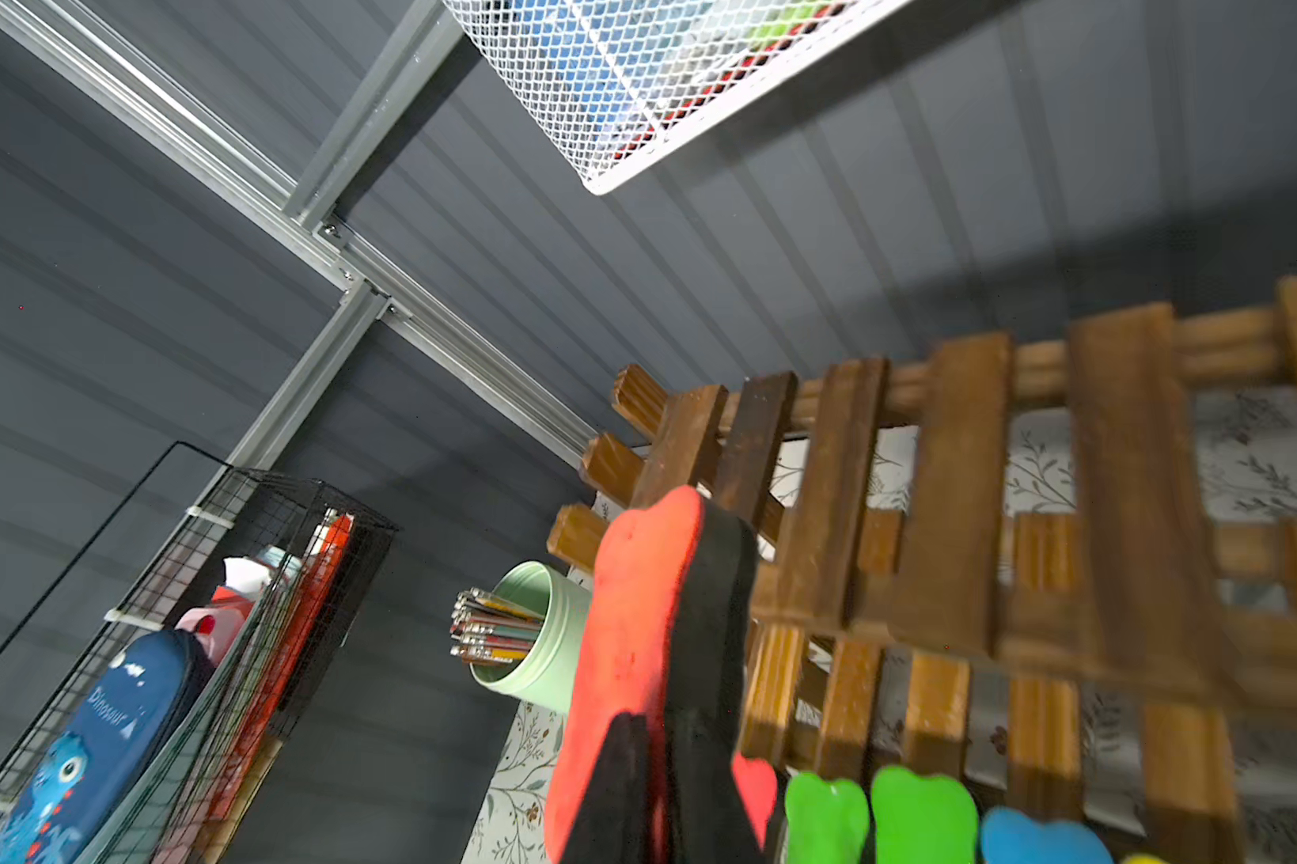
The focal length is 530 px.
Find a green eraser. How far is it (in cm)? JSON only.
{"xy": [824, 807], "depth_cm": 23.4}
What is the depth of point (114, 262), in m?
0.465
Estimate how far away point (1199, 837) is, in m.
0.179
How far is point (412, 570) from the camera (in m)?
0.611
